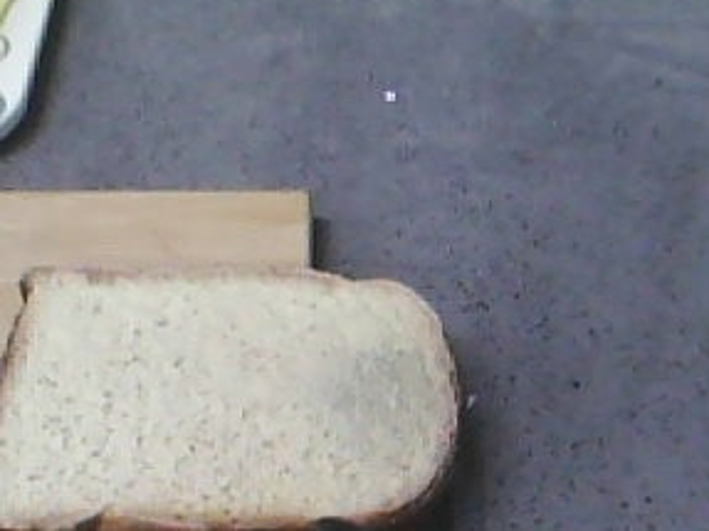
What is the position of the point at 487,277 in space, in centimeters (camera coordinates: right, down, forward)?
(4.8, 0.5, 44.1)

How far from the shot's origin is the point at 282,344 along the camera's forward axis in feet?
1.202

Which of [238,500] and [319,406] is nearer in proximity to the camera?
[238,500]

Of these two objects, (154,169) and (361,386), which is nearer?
(361,386)

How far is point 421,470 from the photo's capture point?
33.1cm

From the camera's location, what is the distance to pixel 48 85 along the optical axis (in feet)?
1.758

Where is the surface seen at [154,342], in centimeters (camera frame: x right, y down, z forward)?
(-6.1, 2.3, 36.7)

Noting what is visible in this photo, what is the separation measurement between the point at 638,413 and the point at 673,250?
0.084 meters

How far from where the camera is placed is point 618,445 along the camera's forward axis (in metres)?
0.382

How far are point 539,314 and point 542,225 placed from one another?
1.93 inches

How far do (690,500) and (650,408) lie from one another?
0.120 ft

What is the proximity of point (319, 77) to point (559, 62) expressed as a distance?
10.7 centimetres

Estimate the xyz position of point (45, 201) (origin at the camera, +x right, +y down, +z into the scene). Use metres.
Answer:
(-0.114, -0.024, 0.445)

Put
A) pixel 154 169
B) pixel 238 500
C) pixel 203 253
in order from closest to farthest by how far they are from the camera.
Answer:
pixel 238 500 → pixel 203 253 → pixel 154 169

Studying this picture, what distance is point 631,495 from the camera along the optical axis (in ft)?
1.205

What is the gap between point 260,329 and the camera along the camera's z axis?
14.59 inches

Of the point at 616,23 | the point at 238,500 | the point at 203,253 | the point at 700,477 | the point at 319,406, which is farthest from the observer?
the point at 616,23

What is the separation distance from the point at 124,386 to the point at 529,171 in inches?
8.12

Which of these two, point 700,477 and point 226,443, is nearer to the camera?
point 226,443

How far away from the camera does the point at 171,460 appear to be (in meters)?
0.333

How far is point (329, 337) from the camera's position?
369 mm

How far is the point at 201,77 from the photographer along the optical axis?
0.542 m

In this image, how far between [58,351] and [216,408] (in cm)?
5.5
